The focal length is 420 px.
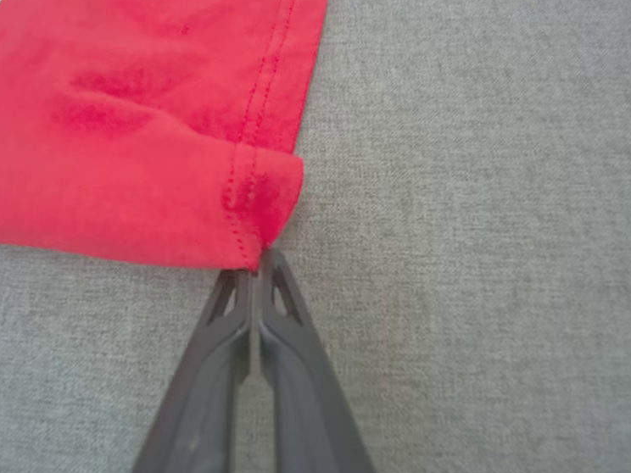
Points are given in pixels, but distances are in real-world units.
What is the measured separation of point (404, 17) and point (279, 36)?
0.05m

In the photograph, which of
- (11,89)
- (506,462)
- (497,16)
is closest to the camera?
(506,462)

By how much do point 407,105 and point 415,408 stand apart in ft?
0.28

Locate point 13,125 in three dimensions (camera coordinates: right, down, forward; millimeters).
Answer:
(-95, -35, 118)

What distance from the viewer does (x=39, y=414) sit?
0.10 m

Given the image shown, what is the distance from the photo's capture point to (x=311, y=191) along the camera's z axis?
120 millimetres

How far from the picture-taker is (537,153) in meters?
0.13

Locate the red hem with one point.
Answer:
[252, 194]

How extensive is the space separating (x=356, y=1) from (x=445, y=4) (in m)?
0.03

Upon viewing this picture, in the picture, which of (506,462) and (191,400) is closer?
(191,400)

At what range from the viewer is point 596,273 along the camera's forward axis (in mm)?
114

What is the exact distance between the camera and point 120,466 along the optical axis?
0.308 ft

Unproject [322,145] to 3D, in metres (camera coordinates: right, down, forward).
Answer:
(0.002, -0.028, 0.126)

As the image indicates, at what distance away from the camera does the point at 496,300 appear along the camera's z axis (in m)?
0.11

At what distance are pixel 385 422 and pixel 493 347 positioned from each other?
0.104 ft

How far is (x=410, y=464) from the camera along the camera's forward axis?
9.6 centimetres

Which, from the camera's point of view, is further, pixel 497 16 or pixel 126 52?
pixel 497 16

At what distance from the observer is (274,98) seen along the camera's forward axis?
0.13 m
